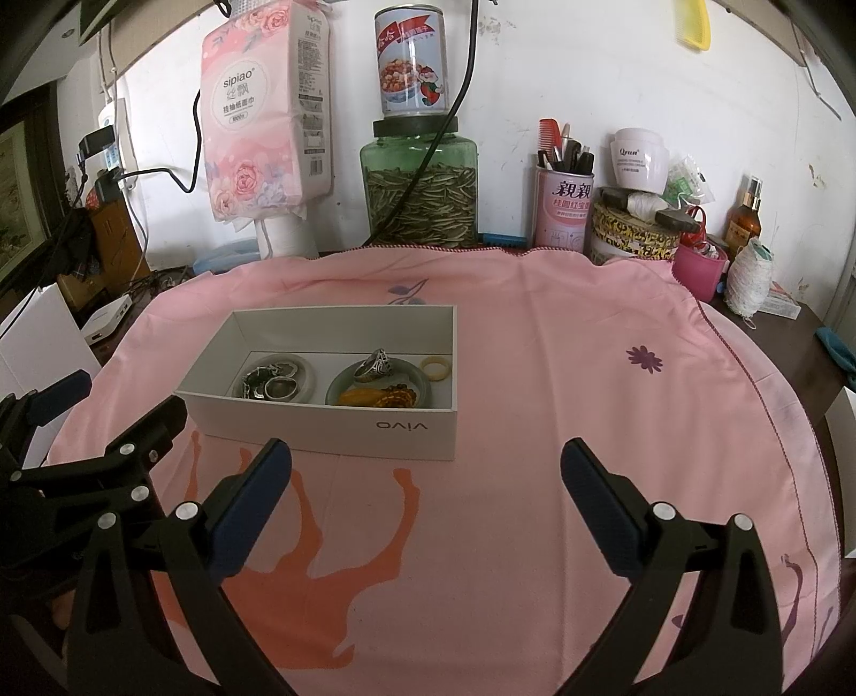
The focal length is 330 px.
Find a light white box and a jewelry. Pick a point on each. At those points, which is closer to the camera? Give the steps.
Light white box: pixel (321, 423), depth ~ 16.9 cm
Jewelry: pixel (374, 370), depth ~ 21.4 cm
Compare the depths: 16.9 < 21.4
Answer: light white box
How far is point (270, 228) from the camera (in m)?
0.323
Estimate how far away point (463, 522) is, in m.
0.155
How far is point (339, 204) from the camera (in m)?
0.390
